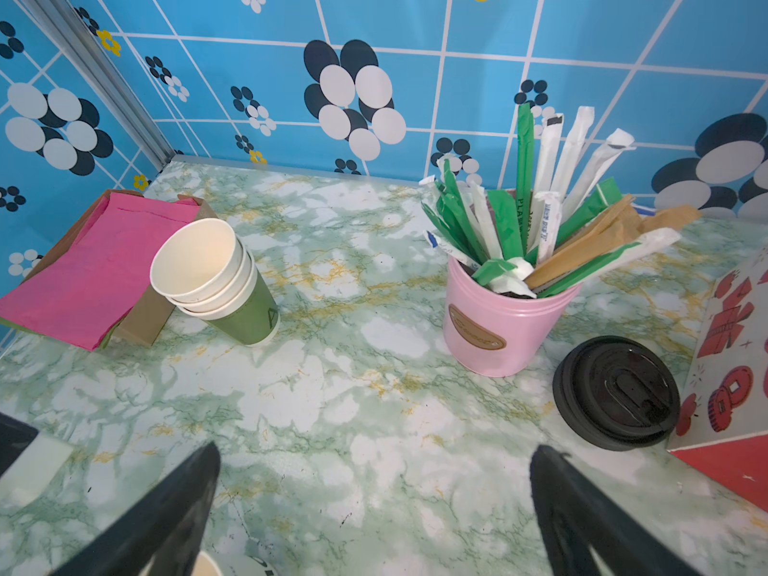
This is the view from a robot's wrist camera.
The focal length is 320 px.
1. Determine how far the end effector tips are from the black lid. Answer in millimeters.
300 millimeters
